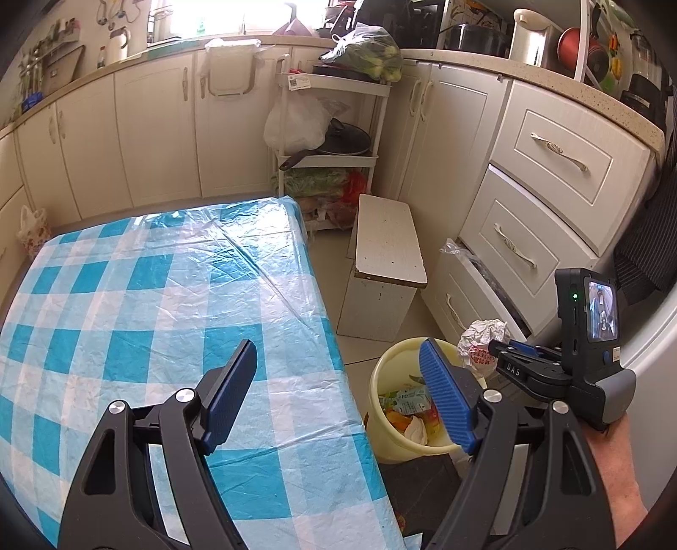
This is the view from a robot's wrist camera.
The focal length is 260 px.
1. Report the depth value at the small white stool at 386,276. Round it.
From the viewpoint of this photo, the small white stool at 386,276 is 0.56m away.
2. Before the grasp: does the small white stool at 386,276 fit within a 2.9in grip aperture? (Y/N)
N
